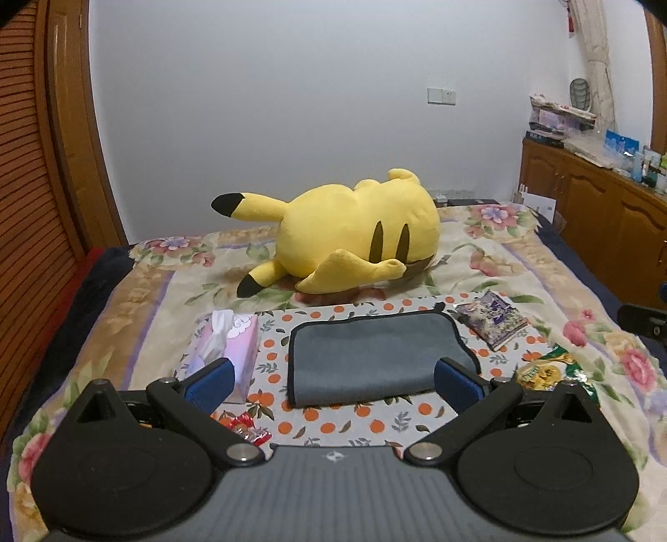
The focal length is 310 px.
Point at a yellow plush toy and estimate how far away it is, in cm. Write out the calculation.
Position in the image: (354, 229)
Edges: (321, 186), (337, 293)
Span in pixels = sqrt((337 - 321)^2 + (293 - 186)^2) = 108 px
True span: about 24.5 cm
Distance from the camera = focal length * true span / span in pixels = 310 * 24.5 / 108 = 70.3 cm
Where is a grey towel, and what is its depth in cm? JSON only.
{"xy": [371, 357], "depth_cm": 50.1}
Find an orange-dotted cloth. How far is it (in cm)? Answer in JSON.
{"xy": [334, 421], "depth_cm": 41.5}
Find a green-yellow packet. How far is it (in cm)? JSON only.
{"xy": [550, 371], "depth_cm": 40.1}
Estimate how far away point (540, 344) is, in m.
0.501
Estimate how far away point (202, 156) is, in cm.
149.7
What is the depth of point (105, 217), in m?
1.418
